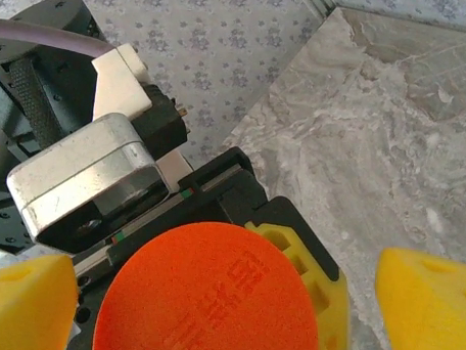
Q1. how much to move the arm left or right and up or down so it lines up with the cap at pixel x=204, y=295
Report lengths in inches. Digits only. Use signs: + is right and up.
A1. [-0.2, -0.1]

